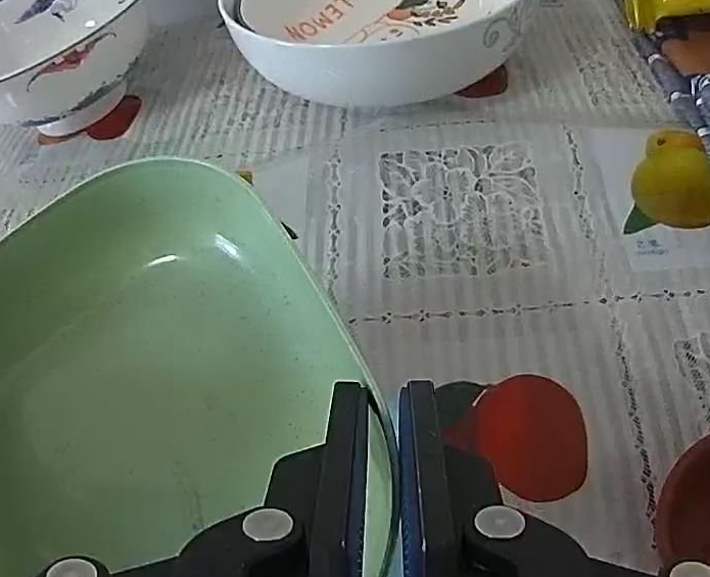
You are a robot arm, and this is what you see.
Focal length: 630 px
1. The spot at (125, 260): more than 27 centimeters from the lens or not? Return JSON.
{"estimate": false}
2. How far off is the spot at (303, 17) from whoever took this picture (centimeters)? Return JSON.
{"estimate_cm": 39.9}
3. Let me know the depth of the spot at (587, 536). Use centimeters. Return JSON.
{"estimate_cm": 20.2}
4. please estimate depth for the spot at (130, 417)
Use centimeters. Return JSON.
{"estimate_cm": 16.2}
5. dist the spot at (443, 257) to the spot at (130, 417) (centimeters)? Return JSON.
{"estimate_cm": 16.7}
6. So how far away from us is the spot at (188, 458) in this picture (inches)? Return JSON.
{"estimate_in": 6.1}
